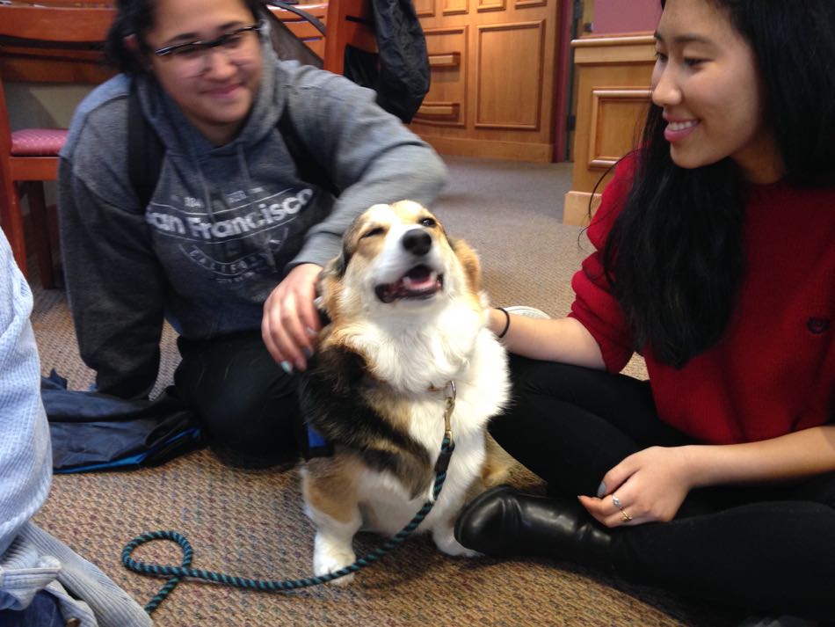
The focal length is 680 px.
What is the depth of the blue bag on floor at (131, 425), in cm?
135.4
